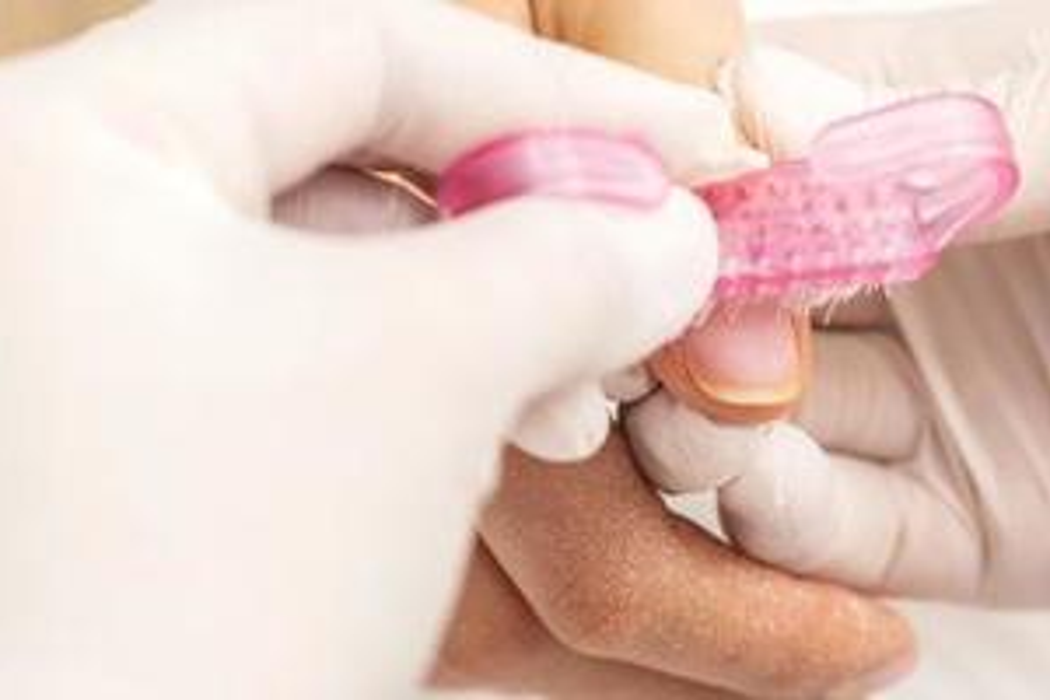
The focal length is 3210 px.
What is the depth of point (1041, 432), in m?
0.509
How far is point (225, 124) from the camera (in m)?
0.337
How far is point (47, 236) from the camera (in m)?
0.321
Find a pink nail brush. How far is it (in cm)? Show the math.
Pixel: (796, 201)
Endpoints: (439, 194), (1013, 194)
Size in pixels = 1013 - 439 = 574 px
True size ≈ 6.8 cm
Depth = focal length * true size / size in pixels = 3210 * 6.8 / 574 = 38.0 cm
